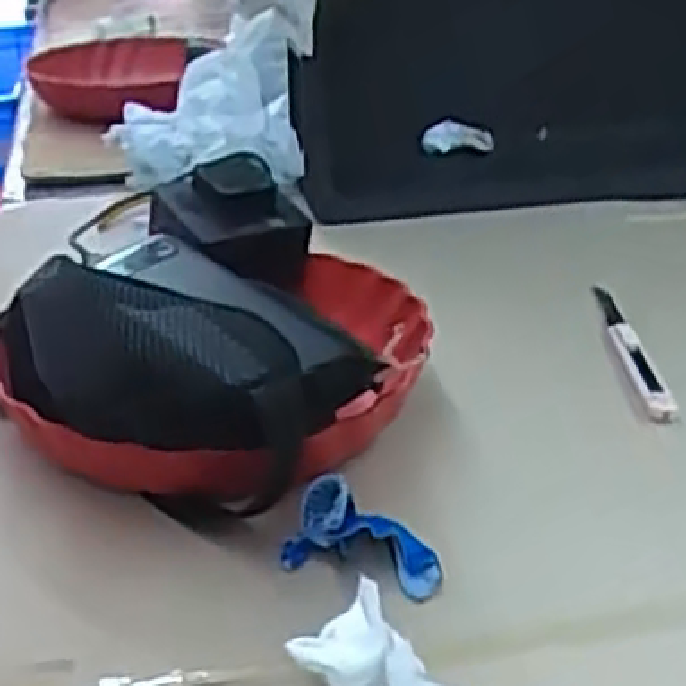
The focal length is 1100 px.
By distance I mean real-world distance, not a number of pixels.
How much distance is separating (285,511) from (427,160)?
0.556 meters

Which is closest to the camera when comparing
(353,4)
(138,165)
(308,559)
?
(308,559)

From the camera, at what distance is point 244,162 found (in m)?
0.675

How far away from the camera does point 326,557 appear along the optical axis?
0.485 meters

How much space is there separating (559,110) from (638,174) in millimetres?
103

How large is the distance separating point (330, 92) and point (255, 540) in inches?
19.41

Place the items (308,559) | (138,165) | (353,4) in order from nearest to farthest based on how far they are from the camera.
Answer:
1. (308,559)
2. (353,4)
3. (138,165)

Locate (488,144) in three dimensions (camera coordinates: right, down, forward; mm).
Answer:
(129, -177, 996)

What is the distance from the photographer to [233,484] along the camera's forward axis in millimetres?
508

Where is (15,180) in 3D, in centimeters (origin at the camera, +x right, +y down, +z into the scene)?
(-30.6, -15.2, 101.5)

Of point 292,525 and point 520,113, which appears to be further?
point 520,113

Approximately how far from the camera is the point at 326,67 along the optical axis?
0.875 metres

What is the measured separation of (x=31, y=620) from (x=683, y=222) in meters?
0.635

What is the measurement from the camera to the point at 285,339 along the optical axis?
1.504 feet

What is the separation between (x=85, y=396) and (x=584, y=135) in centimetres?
67.2

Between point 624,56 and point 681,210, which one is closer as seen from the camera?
point 681,210

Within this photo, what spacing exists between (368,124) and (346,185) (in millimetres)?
71

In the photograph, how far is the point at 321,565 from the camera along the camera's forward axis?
0.485 metres

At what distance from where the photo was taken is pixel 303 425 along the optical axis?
48.6 cm

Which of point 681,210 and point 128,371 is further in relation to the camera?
point 681,210

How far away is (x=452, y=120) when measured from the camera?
96.3cm

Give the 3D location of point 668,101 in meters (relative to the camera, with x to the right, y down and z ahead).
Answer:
(0.307, -0.228, 1.064)

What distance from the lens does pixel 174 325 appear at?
19.99 inches
